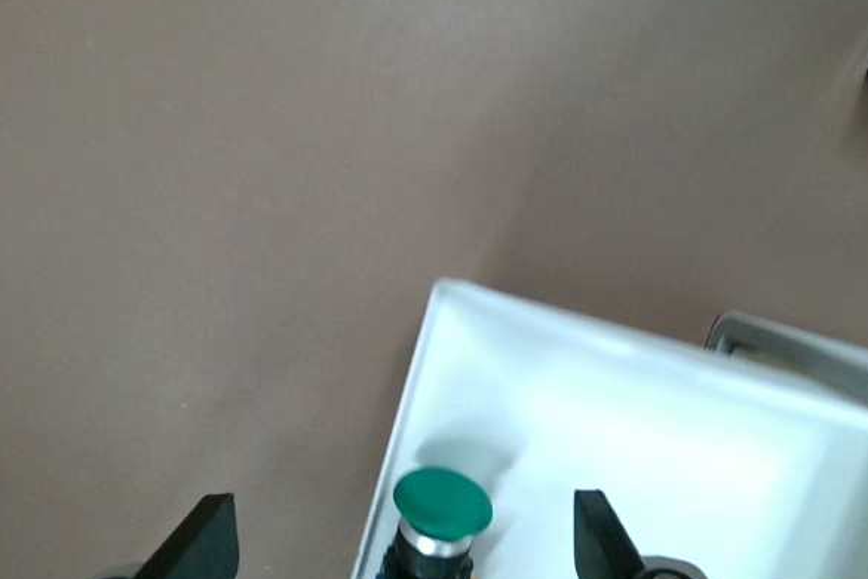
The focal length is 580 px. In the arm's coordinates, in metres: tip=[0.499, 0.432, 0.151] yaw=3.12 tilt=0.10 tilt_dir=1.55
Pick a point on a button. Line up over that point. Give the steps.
Button: pixel (438, 532)
Spot straight below the gripper: (413, 410)
Error right in the image ~ 0.009 m
Error up in the image ~ -0.037 m
Image right, in the arm's axes = (cos(yaw), sin(yaw)) = (cos(3.12), sin(3.12)) = (-1.000, 0.022)
Image up, in the arm's axes = (-sin(yaw), cos(yaw)) = (-0.022, -1.000)
Move = error right * image right + error up * image up = 0.009 * (-1.000, 0.022) + (-0.037) * (-0.022, -1.000) = (-0.008, 0.037) m
New position = tip + move = (0.499, 0.432) + (-0.008, 0.037) = (0.491, 0.469) m
Distance to move = sqrt((-0.008)**2 + 0.037**2) = 0.038 m
Lined up already (within 0.02 m)? 0.038 >= 0.02, so no
